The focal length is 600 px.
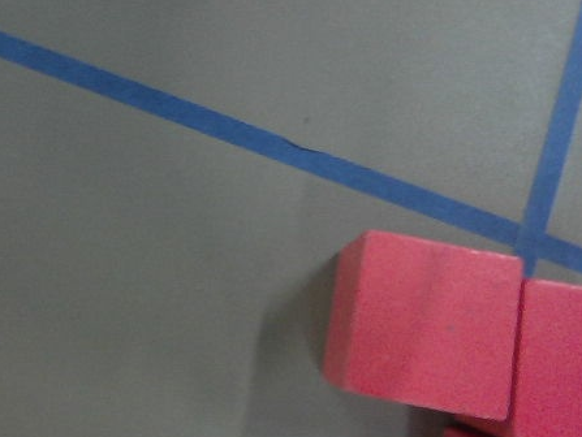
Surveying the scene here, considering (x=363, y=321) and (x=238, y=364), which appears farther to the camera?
(x=238, y=364)

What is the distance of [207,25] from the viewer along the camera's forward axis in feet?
0.811

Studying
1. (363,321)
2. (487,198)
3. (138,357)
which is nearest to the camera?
(363,321)

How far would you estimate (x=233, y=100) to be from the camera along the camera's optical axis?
0.797ft

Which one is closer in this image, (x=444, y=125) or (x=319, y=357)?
(x=319, y=357)

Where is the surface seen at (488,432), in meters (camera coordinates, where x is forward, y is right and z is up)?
(0.198, 0.064, -0.070)

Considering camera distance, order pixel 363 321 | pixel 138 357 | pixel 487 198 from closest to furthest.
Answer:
pixel 363 321 → pixel 138 357 → pixel 487 198

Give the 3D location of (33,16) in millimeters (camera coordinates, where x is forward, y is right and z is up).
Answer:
(241, -104, 82)

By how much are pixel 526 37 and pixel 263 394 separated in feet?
0.587

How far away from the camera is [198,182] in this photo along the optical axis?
0.236m

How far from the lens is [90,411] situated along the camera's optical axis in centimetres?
21.8

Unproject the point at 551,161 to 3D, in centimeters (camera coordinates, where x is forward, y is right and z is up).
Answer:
(25.0, 10.3, 2.2)

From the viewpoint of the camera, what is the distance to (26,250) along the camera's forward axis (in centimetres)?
22.5

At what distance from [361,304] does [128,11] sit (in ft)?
0.503

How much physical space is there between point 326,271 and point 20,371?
0.122 meters

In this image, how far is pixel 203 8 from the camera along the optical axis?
9.78 inches

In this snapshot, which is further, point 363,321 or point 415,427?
point 415,427

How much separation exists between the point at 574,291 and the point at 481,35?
0.385 feet

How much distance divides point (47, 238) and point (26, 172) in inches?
1.09

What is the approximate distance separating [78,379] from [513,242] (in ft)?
0.575

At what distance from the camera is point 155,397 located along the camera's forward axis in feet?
0.723

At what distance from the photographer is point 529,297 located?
0.622ft

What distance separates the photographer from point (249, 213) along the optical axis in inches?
9.27
